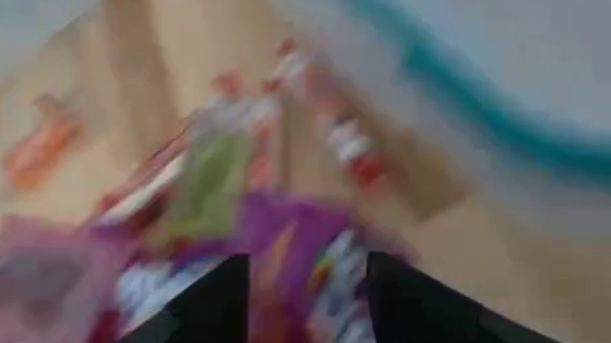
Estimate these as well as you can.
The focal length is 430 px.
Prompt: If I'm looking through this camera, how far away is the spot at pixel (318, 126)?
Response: 18 cm

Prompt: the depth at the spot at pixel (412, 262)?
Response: 14 cm

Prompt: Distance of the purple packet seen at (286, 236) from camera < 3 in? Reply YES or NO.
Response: NO

